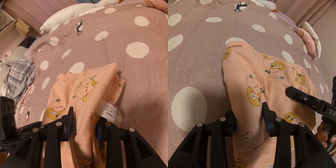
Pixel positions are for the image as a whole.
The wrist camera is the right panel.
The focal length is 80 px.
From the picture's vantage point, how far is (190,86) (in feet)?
0.332

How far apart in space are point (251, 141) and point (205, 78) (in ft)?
0.387

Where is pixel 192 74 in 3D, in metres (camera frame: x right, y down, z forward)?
(-0.104, -0.017, 0.110)

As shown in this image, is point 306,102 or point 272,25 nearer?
point 306,102

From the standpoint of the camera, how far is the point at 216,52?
0.150 m

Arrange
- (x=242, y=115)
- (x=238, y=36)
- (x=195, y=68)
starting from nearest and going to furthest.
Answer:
(x=242, y=115) → (x=195, y=68) → (x=238, y=36)

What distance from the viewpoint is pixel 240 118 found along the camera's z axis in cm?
8.3

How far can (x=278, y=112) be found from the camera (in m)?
0.120

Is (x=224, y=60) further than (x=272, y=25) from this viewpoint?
No

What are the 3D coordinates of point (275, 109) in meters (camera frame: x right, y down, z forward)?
(0.038, 0.041, 0.120)

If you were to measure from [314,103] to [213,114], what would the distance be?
147 millimetres

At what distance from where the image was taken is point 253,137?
80mm

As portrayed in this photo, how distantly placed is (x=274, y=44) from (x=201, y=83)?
0.954ft

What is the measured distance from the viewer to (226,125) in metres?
0.070

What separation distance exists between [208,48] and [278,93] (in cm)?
17.3

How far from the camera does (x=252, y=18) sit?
0.287 meters

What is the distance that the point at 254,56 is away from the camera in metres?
0.137
